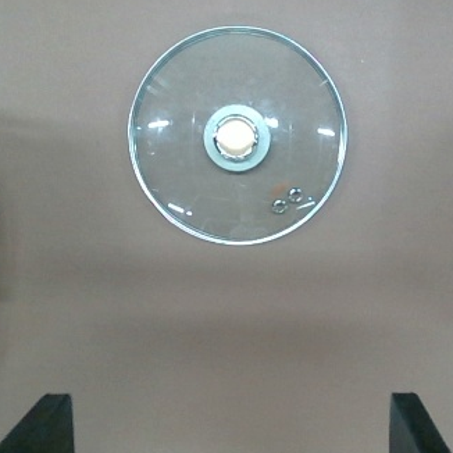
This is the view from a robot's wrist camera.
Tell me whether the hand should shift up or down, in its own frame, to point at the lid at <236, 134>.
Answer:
up
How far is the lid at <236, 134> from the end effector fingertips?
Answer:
413 millimetres
